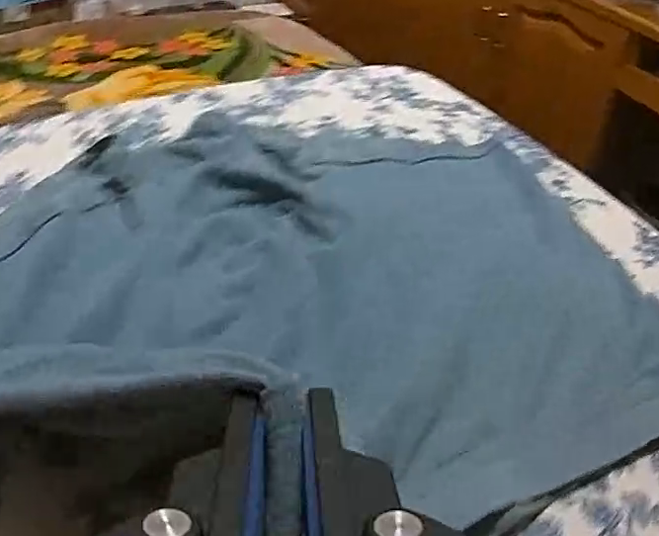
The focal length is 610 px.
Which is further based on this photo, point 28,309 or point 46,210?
point 46,210

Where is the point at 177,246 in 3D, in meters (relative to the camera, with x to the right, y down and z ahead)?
(-0.072, -0.010, 0.283)

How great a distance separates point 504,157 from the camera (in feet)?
1.349

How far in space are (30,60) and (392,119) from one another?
967 mm

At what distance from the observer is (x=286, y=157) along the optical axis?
36.0 cm

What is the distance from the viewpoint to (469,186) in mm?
371

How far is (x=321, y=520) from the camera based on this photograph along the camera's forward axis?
0.080 metres

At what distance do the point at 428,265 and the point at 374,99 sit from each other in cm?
20.9

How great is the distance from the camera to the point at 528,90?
145.2cm

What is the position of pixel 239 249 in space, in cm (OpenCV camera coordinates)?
(-4.3, -0.9, 29.0)

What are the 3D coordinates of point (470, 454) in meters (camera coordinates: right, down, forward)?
(0.055, 0.071, 0.222)

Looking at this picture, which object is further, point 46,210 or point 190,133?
point 190,133

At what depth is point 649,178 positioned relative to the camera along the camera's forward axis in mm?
1547

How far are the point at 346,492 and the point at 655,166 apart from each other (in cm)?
172.8

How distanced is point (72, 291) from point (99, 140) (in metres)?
0.152

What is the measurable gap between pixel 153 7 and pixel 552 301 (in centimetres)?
199.4

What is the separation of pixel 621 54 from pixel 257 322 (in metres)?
1.271

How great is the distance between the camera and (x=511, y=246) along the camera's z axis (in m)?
0.323

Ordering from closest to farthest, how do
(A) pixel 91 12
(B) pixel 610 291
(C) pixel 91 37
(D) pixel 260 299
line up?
(D) pixel 260 299, (B) pixel 610 291, (C) pixel 91 37, (A) pixel 91 12

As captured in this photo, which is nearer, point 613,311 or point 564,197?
point 613,311

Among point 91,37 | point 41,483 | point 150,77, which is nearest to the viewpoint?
point 41,483

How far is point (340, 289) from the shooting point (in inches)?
11.01

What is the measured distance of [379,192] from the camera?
0.346m
